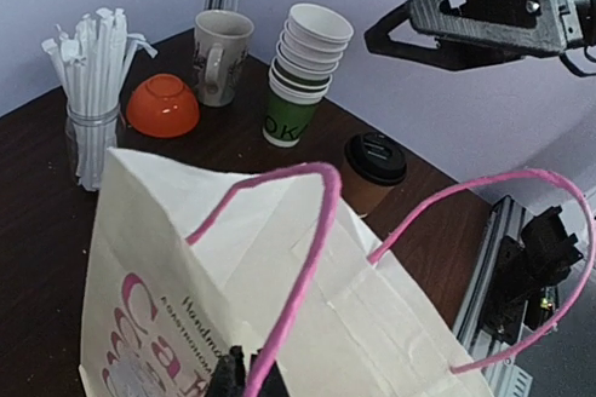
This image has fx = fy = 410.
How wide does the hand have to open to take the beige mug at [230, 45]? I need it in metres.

0.076 m.

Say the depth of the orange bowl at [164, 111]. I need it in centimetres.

58.5 cm.

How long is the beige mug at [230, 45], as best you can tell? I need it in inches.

6.1 in.

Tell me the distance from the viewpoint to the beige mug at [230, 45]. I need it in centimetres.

58.1 cm.

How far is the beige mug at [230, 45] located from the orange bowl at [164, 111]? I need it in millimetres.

138 mm.

